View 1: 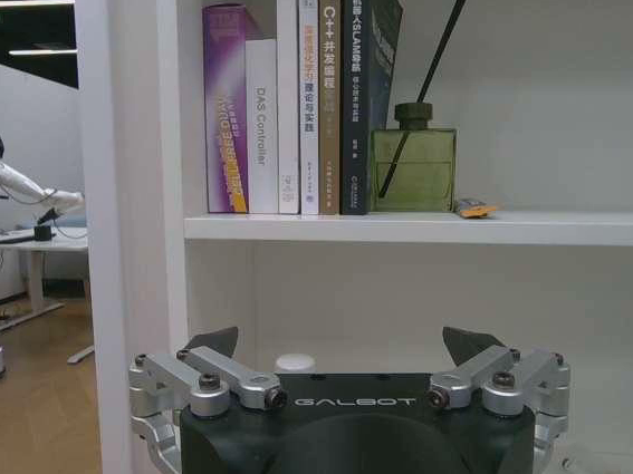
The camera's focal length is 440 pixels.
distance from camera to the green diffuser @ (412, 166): 467 millimetres.
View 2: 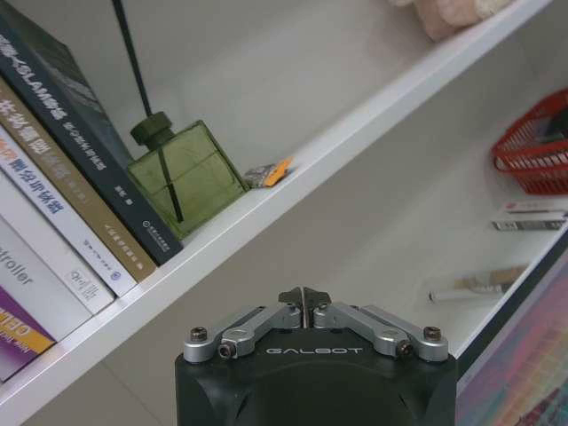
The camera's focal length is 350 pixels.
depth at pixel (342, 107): 552 millimetres.
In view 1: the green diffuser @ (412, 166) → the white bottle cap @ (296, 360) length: 234 millimetres.
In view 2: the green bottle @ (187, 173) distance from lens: 355 millimetres.
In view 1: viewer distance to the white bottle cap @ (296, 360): 427 millimetres.
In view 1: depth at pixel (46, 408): 2103 millimetres.
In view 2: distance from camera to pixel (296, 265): 535 millimetres.
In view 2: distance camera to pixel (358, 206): 571 millimetres.
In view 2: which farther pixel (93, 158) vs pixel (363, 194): Pixel (363, 194).
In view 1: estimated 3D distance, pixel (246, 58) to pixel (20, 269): 3990 millimetres.
